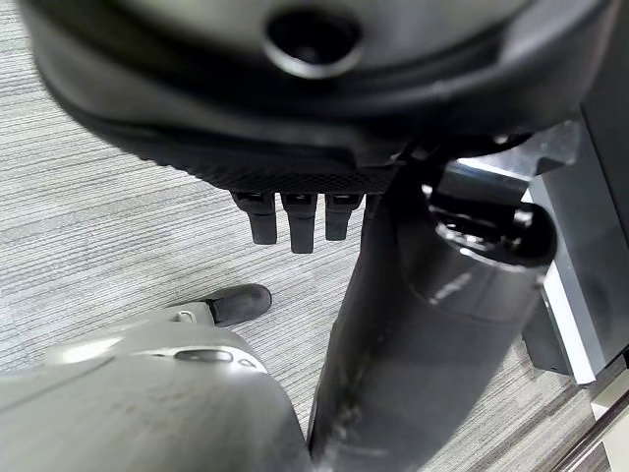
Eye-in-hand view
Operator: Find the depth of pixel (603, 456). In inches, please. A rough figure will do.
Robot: ~36 inches
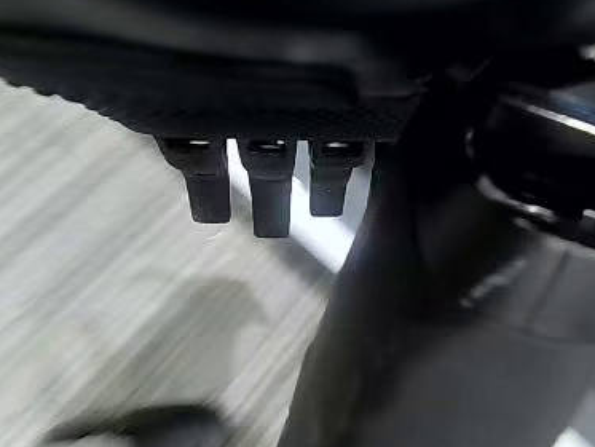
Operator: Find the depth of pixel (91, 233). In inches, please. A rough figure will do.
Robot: ~24 inches
